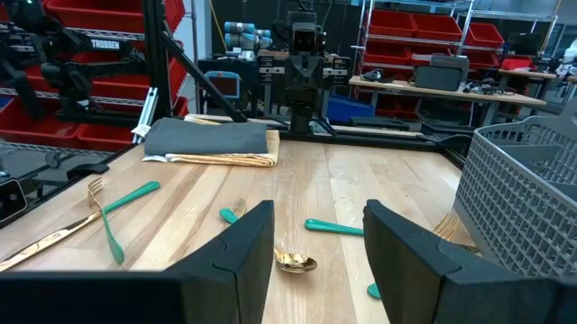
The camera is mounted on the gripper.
1. How far forward must the end effector still travel before its fingertips draw even with the spoon at (293,262) in millimeters?
153 millimetres
2. How far forward must the end effector still travel before its fingertips draw even with the teal handle at (313,224) in millimeters?
241 millimetres
3. How much should the claw move across and up or down to aim at the spoon at (293,262) in millimeters?
8 millimetres to the left, 149 millimetres down
